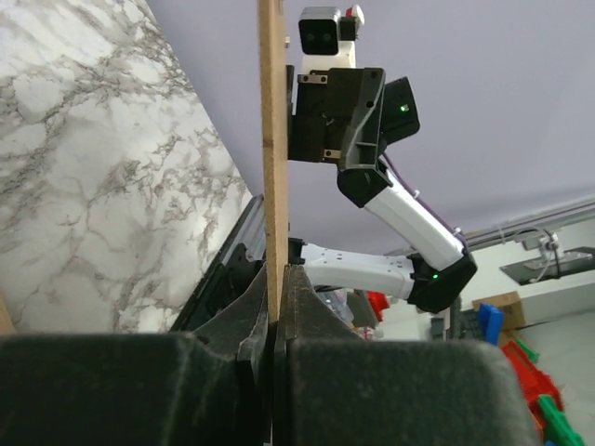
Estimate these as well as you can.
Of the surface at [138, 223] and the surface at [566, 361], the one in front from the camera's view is the surface at [138, 223].
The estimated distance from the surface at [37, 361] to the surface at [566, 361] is 408.6 cm.
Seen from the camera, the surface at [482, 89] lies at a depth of 71.4 cm.
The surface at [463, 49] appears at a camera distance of 67.9 cm.
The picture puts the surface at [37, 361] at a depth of 3.2 cm.
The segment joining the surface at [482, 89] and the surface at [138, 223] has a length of 67.8 cm.
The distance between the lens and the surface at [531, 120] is 73.6 cm.
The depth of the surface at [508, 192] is 82.5 cm.
